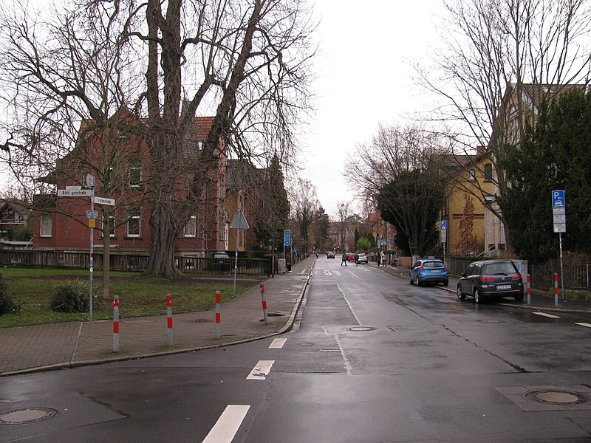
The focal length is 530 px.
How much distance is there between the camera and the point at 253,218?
86.1ft

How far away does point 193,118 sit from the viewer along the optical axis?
22.1m

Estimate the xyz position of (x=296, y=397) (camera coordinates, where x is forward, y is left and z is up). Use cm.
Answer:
(657, -1, -217)

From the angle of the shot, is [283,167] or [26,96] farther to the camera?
[283,167]

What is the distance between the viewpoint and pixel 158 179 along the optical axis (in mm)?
16938

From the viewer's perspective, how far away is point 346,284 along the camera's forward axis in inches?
1230

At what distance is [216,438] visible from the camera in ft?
16.6

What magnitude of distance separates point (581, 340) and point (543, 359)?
7.96 feet

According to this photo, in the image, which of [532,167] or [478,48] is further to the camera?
[478,48]

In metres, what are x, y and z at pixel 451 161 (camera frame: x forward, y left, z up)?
(32.56, -9.51, 3.68)

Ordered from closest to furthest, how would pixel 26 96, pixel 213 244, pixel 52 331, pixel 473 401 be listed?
pixel 473 401 < pixel 52 331 < pixel 26 96 < pixel 213 244

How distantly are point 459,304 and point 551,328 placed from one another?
6.75 meters

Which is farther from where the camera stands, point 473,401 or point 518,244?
point 518,244

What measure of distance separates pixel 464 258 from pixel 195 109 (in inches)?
951

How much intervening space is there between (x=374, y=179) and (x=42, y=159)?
114 ft

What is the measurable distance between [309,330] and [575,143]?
40.1ft

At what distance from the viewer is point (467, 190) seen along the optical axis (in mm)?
30172

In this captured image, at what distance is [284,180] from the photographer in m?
23.6

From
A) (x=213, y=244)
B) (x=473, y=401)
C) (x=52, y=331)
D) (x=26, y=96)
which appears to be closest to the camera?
(x=473, y=401)

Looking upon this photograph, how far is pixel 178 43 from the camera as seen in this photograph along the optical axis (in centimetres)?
2336

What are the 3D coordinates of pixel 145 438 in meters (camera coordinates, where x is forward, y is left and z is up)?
(5.12, 1.45, -2.09)

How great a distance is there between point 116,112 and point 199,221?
1342 centimetres

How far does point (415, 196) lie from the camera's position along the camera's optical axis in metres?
45.9
